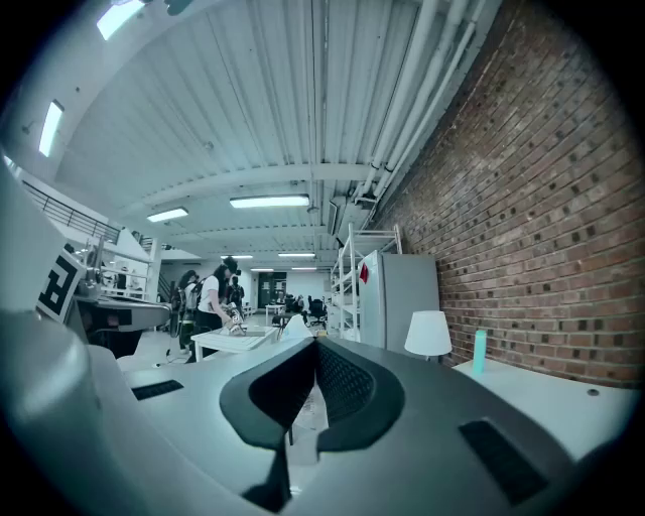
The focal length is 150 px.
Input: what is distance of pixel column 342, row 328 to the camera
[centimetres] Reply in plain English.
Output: The distance between the lens and pixel column 342, row 328 is 229.9 cm.
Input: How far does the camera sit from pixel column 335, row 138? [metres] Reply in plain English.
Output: The distance from the camera to pixel column 335, row 138 is 1.513 m.
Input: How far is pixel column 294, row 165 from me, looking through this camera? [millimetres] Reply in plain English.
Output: The camera sees pixel column 294, row 165 at a depth of 1870 mm.
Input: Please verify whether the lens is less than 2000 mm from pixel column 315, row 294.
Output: no
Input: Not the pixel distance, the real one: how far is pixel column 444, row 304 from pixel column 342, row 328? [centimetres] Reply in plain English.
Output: In the real scene, pixel column 444, row 304 and pixel column 342, row 328 are separated by 161.8 cm, point to point.
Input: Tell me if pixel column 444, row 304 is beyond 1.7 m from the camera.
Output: no
